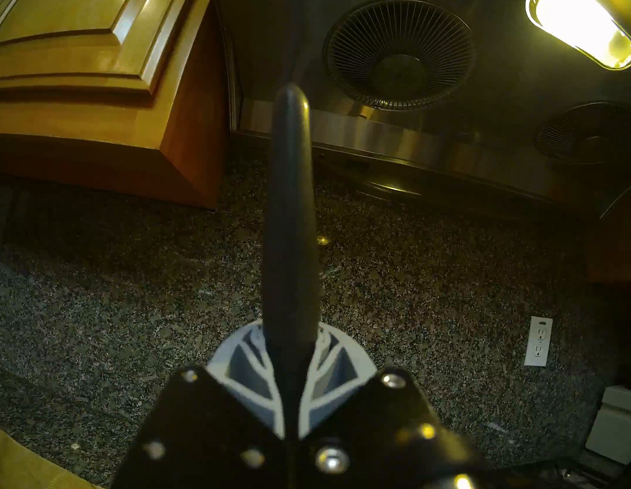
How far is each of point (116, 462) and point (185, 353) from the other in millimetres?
219

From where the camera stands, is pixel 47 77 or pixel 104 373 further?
pixel 104 373

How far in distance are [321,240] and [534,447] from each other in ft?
2.402

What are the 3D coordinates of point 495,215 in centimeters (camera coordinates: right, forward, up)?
(39.9, 61.6, 6.3)

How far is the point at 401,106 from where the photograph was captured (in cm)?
46.3

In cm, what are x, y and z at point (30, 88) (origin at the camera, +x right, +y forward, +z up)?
(-34.7, 25.3, 19.4)

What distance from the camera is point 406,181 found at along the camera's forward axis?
1.928 feet

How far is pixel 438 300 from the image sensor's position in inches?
23.07

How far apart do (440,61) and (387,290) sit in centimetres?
40.2

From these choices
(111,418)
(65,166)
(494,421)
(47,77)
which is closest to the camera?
(47,77)

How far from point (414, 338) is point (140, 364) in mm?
548

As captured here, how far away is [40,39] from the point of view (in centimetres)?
25.6

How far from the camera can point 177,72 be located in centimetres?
29.1

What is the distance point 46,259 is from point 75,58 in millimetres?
457

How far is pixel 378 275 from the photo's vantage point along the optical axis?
57.7 centimetres

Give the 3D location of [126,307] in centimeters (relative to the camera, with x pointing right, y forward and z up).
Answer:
(-37.1, 51.2, -12.5)

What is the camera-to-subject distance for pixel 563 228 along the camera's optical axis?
646 millimetres

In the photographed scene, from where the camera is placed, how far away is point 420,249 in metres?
0.594

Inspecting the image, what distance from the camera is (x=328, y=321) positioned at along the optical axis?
1.822 feet

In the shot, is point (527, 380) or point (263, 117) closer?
point (263, 117)

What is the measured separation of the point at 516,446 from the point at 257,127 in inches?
36.00

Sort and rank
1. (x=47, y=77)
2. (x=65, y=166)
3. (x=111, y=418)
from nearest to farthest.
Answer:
(x=47, y=77) → (x=65, y=166) → (x=111, y=418)

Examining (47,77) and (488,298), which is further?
(488,298)
